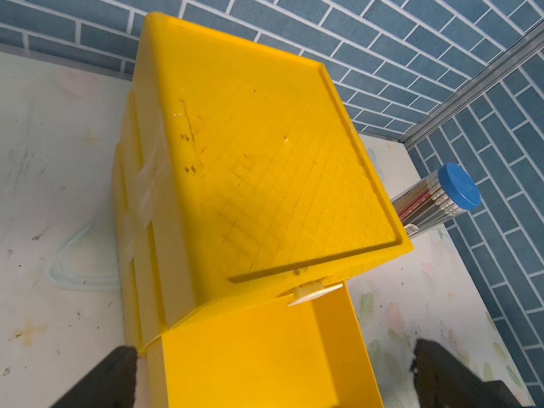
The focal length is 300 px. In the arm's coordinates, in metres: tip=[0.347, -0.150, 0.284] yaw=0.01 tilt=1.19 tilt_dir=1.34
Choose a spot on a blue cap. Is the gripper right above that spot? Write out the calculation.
Blue cap: pixel (460, 187)
Going straight down, the gripper lands at: (124, 398)
Error right in the picture ≈ 0.334 m
Error up in the picture ≈ 0.220 m
Picture right, in the arm's axes = (cos(yaw), sin(yaw)) = (cos(0.01), sin(0.01)) = (1.000, 0.010)
Picture up, in the arm's axes = (-sin(yaw), cos(yaw)) = (-0.010, 1.000)
Move = error right × picture right + error up × picture up = 0.334 × (1.000, 0.010) + 0.220 × (-0.010, 1.000) = (0.332, 0.223) m
Target = tip + move = (0.347, -0.150) + (0.332, 0.223) = (0.679, 0.073) m
Length of the move = √(0.332² + 0.223²) = 0.400 m
Lined up (within 0.02 m)? 0.400 ≥ 0.02, so no
